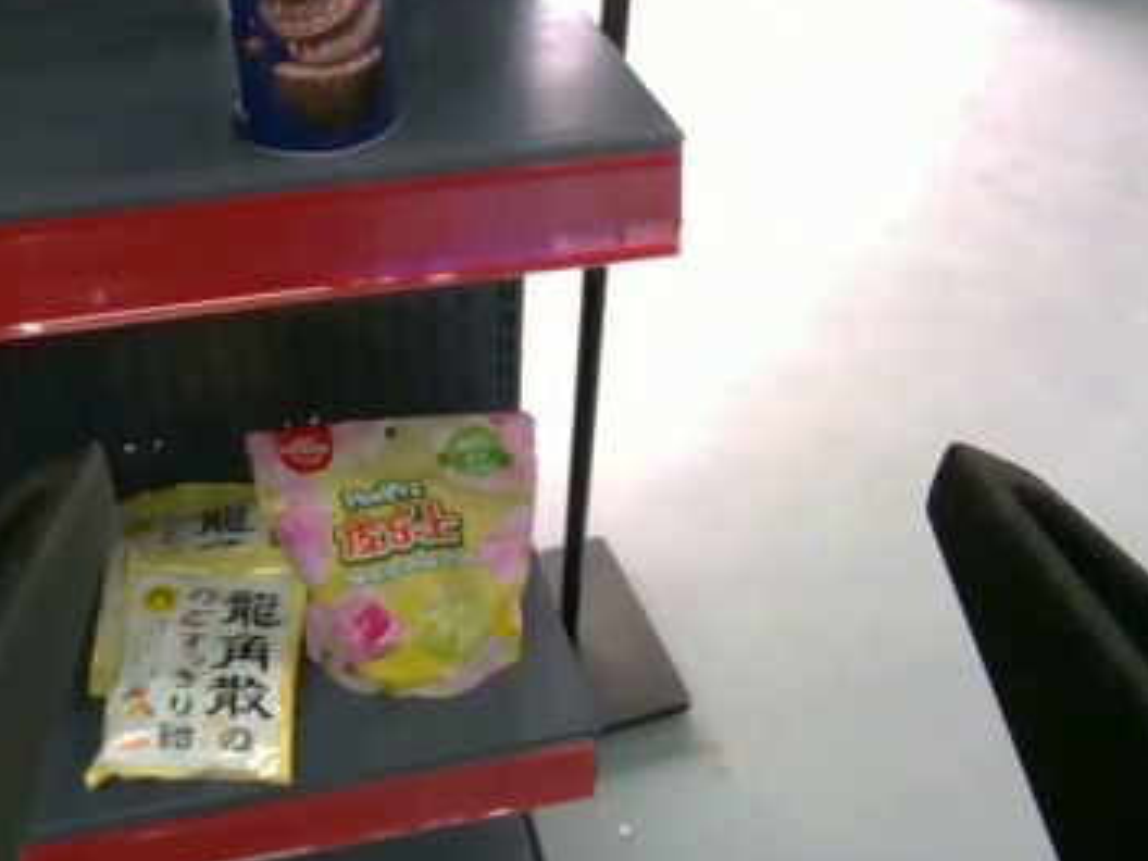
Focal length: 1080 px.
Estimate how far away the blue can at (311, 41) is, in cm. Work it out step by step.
Physical size ~ 5.6 cm
Edges: (233, 45), (390, 38)
Size in the image = sqrt((390 - 233)**2 + (45 - 38)**2) = 157 px
Distance from the camera = focal length * physical size / size in the image = 1080 * 5.6 / 157 = 38.5 cm
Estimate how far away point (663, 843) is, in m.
1.26
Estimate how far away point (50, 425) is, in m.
0.83
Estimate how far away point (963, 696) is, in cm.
140.6
